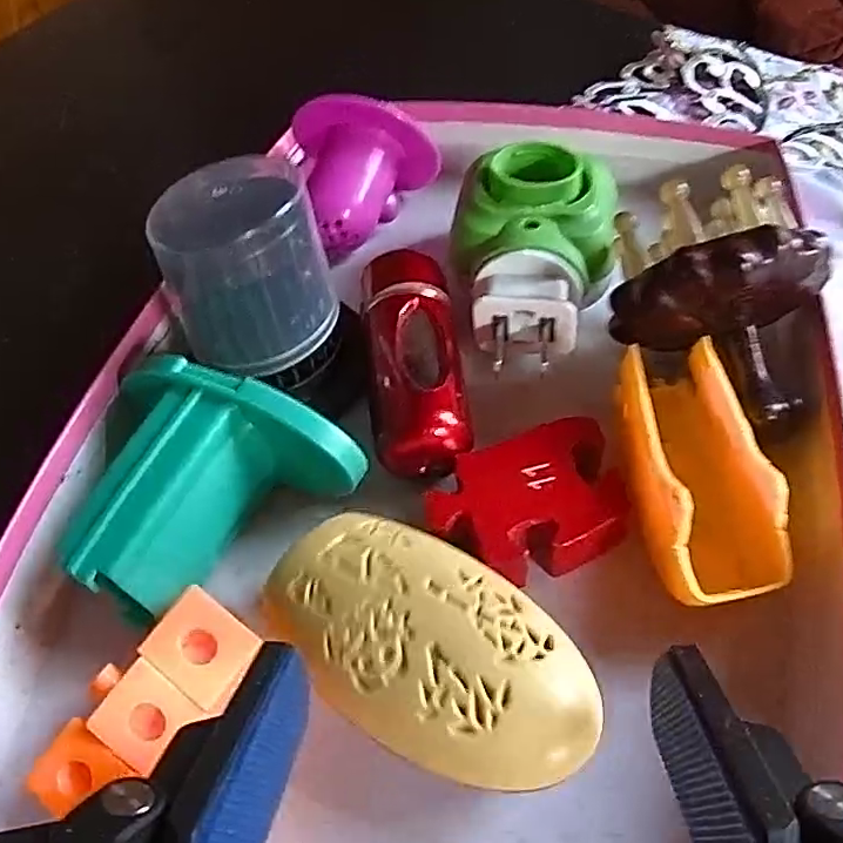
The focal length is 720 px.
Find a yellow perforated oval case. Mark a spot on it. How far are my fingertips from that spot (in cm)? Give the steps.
Where the fingertips would meet: at (484, 666), depth: about 12.9 cm
Yellow perforated oval case: at (437, 668), depth: about 12.7 cm
Forward = object depth - fingertip depth = 12.7 - 12.9 = -0.2 cm
Right of the fingertips: about -0.8 cm
Down from the fingertips: about 0.0 cm
Distance = sqrt(forward^2 + right^2 + down^2) = sqrt((-0.2)^2 + (-0.8)^2 + 0.0^2) = 0.8 cm
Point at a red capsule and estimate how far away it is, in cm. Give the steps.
Location: (419, 380)
Opposite edges: (370, 370), (460, 358)
Span in pixels = sqrt((460 - 370)^2 + (370 - 358)^2) = 91 px
Actual span: about 2.3 cm
Depth = focal length * actual span / span in pixels = 720 * 2.3 / 91 = 18.2 cm
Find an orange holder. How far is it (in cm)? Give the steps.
Location: (707, 469)
Opposite edges: (627, 489), (761, 453)
Span in pixels = sqrt((761 - 627)^2 + (489 - 453)^2) = 139 px
Actual span: about 3.2 cm
Depth = focal length * actual span / span in pixels = 720 * 3.2 / 139 = 16.6 cm
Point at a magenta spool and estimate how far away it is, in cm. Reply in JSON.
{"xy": [361, 163], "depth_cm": 23.1}
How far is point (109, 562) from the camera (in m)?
0.138
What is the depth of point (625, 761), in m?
0.142
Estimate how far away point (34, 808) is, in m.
0.134
